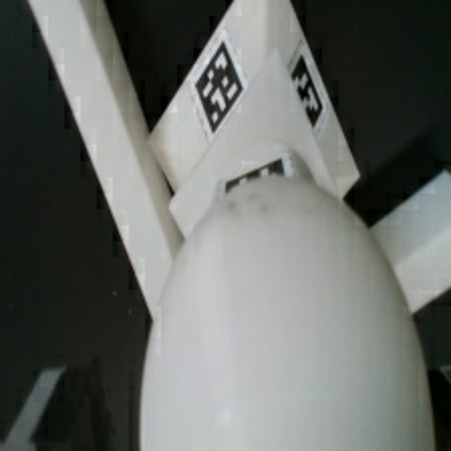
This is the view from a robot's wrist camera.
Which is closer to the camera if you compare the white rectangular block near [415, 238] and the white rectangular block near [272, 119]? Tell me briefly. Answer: That's the white rectangular block near [272, 119].
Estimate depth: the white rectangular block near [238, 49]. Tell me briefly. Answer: Close to 15.8 cm.
